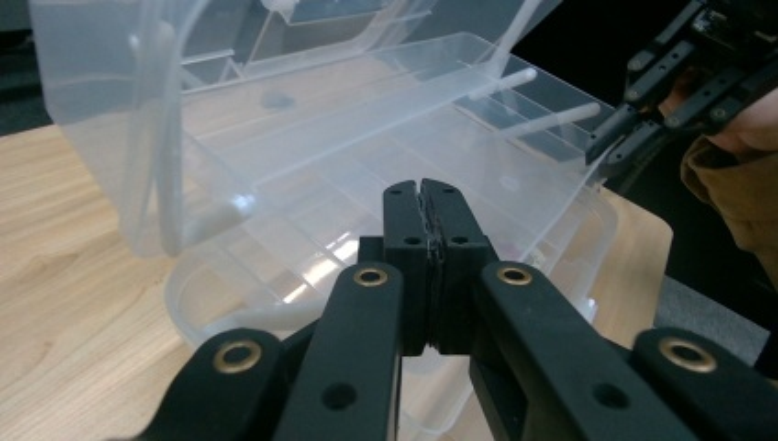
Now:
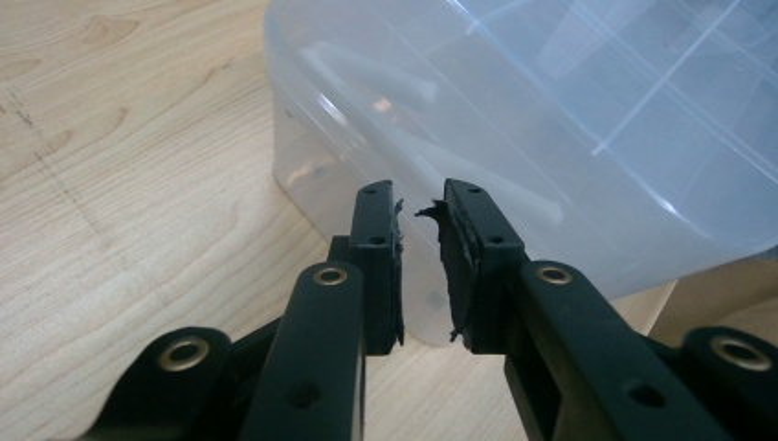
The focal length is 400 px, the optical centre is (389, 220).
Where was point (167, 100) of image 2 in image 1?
[96, 325]
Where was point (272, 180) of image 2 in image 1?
hidden
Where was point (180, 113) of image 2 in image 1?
[107, 336]
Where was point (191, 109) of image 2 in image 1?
[119, 330]
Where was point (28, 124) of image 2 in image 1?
out of view
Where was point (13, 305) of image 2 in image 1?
out of view
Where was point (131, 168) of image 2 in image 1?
[45, 407]
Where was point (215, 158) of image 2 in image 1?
[139, 379]
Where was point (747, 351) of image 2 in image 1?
on the gripper
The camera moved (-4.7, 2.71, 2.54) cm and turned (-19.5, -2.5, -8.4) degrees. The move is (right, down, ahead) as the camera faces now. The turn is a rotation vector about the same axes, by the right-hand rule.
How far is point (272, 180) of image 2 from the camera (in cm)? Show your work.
In image 1: hidden, so can't triangulate
Depth by eye ≈ 26.4 cm
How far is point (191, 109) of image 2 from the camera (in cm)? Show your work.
In image 1: (119, 330)
Lens distortion: small
Without the rotation = (119, 330) rotated by (19.5, 2.5, 8.4) degrees = (145, 153)
Disparity in x = 145 − 191 = -46 px
Pixels from centre = 145 − 389 = -244 px
Depth = (focal length × move right − pixels from centre × move ahead) ÷ disparity = (400 × (-4.7) − (-244) × 2.54) ÷ (-46) = (-1880 − (-619.76)) ÷ (-46) = -1260.24 ÷ (-46) = 27.4 cm
